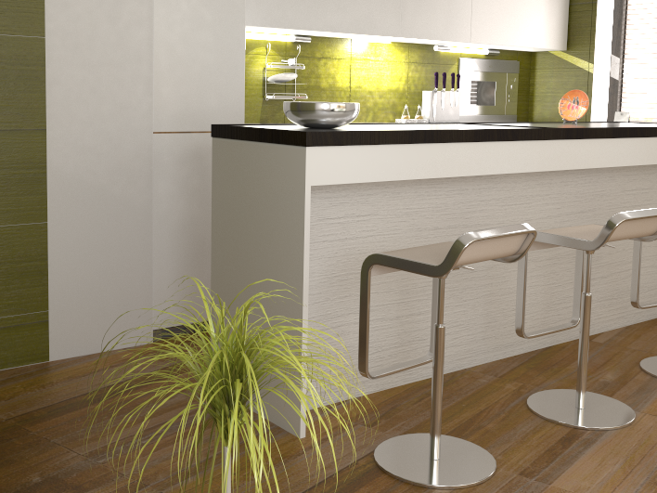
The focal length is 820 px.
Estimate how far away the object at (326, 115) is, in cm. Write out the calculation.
Edge pixels: (283, 111), (359, 113)
Physical size ≈ 30.8 cm
Size in the image = √((359 - 283)² + (113 - 111)²) = 76 px
Distance = focal length · physical size / size in the image = 820 · 30.8 / 76 = 332.3 cm
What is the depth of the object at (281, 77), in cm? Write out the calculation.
Edge pixels: (266, 77), (297, 77)
Physical size ≈ 18.2 cm
Size in the image = 297 - 266 = 31 px
Distance = focal length · physical size / size in the image = 820 · 18.2 / 31 = 481.4 cm
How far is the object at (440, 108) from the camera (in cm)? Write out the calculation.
Edge pixels: (421, 108), (459, 108)
Physical size ≈ 26.1 cm
Size in the image = 459 - 421 = 38 px
Distance = focal length · physical size / size in the image = 820 · 26.1 / 38 = 563.2 cm
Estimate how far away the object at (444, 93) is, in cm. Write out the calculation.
Edge pixels: (444, 72), (443, 109)
Physical size ≈ 25.8 cm
Size in the image = √((444 - 443)² + (109 - 72)²) = 37 px
Distance = focal length · physical size / size in the image = 820 · 25.8 / 37 = 571.8 cm
